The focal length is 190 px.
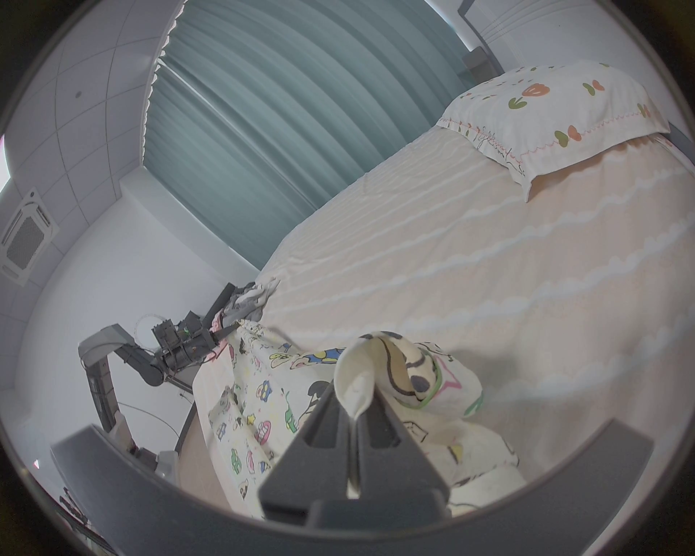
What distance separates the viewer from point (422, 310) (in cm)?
20.2

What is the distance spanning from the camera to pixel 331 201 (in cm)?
120.3

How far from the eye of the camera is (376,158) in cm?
120.6

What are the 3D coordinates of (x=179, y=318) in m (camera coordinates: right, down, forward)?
(-2.211, 0.531, 1.938)

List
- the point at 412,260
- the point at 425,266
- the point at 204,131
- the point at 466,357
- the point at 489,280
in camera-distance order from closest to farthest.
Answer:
the point at 466,357
the point at 489,280
the point at 425,266
the point at 412,260
the point at 204,131

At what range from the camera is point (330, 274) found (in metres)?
0.440

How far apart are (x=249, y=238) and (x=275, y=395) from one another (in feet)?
7.763

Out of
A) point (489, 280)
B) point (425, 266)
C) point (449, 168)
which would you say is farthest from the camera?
point (449, 168)

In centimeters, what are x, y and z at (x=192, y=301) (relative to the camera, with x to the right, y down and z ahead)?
(-209.4, 30.9, 208.1)

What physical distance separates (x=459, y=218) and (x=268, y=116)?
5.329 ft

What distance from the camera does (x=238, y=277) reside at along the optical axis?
2520mm

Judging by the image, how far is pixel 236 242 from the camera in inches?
93.18

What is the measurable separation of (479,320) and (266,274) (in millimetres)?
1115

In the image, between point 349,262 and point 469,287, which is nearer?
point 469,287

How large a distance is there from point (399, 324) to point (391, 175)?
627mm

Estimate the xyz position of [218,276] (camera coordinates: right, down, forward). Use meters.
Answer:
(-1.823, -0.029, 2.346)

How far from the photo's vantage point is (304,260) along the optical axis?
27.37 inches

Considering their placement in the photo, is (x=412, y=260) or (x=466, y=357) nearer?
(x=466, y=357)

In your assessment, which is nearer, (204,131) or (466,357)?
(466,357)

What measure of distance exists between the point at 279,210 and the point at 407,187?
1616 millimetres

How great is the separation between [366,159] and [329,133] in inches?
12.96

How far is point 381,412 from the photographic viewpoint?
0.062m

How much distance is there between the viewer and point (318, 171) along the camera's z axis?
4.531 feet
